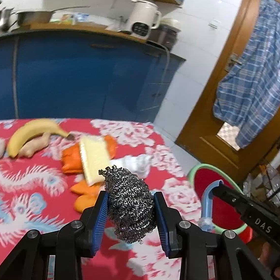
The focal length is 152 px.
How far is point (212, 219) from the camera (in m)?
0.500
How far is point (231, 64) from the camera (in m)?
0.842
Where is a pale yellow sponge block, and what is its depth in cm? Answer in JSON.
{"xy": [94, 158], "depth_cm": 25.9}
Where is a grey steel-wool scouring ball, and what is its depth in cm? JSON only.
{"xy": [130, 202], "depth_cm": 10.7}
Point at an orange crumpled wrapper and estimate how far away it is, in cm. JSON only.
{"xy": [70, 164], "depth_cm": 25.7}
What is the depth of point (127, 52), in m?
0.628
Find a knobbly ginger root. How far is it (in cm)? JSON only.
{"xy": [36, 146], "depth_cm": 27.2}
